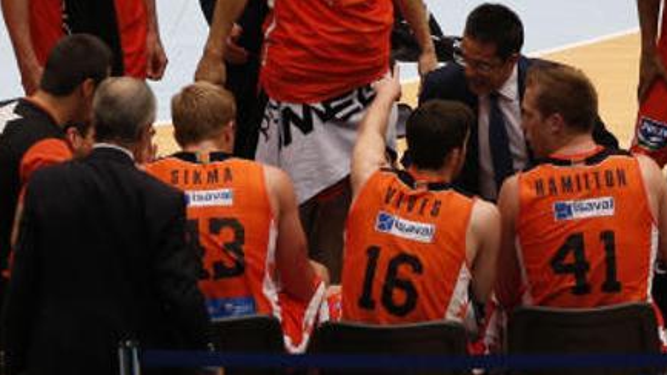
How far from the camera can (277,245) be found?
1526 cm

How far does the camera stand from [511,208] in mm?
15076

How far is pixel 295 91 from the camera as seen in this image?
1831 centimetres

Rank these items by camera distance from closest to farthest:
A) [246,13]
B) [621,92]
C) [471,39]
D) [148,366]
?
1. [148,366]
2. [471,39]
3. [246,13]
4. [621,92]

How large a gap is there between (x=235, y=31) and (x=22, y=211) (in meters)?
5.91

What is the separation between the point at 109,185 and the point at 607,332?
1883 millimetres

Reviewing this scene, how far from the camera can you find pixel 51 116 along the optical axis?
47.3 feet

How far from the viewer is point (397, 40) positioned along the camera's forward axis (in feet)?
70.3

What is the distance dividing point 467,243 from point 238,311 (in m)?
0.84

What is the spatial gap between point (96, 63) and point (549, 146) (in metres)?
1.74

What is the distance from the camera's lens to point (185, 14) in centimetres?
2716

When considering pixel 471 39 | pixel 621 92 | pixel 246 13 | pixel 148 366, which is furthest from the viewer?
pixel 621 92

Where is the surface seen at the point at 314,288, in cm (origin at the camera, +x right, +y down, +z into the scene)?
(-7, 35, 1572)

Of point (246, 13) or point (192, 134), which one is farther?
point (246, 13)

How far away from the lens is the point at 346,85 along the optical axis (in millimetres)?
18263

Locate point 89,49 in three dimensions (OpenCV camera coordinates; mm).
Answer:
(-769, -434, 14296)

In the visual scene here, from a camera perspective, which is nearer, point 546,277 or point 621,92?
point 546,277

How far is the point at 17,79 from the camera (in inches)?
999

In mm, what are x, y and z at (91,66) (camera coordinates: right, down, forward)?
(-765, -381, 14320)

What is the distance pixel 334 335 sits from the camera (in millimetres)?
14085

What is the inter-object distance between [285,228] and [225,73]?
4228 mm

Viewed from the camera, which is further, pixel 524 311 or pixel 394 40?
pixel 394 40

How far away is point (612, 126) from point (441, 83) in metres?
6.11
